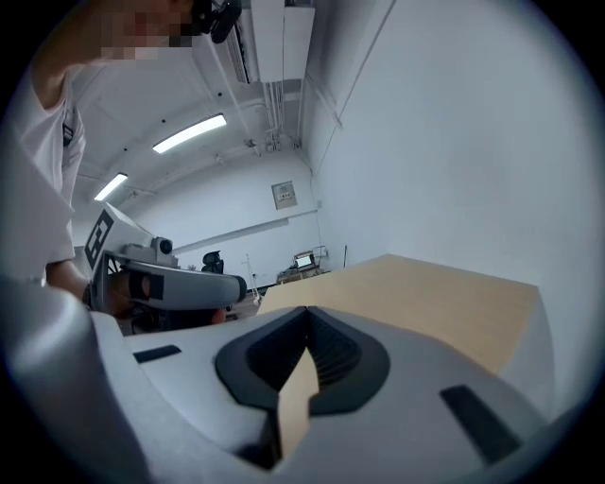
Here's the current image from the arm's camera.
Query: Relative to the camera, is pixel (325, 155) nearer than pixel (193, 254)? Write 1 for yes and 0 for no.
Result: 1
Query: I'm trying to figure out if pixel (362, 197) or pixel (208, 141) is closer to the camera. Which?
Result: pixel (362, 197)
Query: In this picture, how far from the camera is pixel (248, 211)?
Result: 2.75 m
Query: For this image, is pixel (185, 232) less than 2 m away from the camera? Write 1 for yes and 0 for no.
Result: 0
